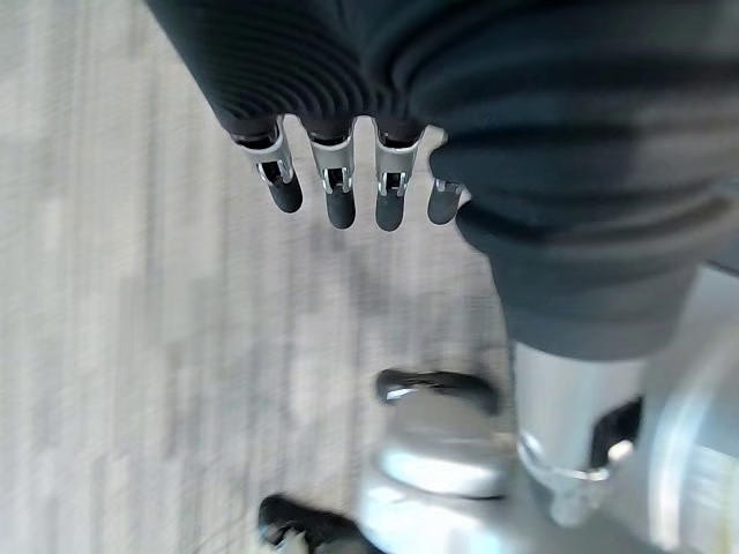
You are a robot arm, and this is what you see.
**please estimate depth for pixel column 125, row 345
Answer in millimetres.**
Maybe 534 millimetres.

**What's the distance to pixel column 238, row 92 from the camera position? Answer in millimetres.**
86 millimetres from the camera.

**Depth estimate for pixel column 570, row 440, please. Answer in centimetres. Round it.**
The camera is 8 centimetres from pixel column 570, row 440.

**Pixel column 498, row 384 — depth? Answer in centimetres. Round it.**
The camera is 52 centimetres from pixel column 498, row 384.

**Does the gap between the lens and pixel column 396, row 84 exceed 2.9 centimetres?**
yes

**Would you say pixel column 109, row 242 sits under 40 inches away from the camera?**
yes

